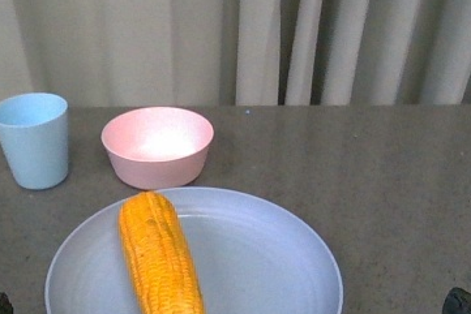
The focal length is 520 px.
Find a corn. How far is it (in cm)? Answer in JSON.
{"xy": [158, 257], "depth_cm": 37.9}
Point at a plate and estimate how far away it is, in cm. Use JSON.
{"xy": [268, 272], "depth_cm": 42.6}
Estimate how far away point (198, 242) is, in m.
0.457
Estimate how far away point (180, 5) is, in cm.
62.8
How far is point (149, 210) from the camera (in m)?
0.426
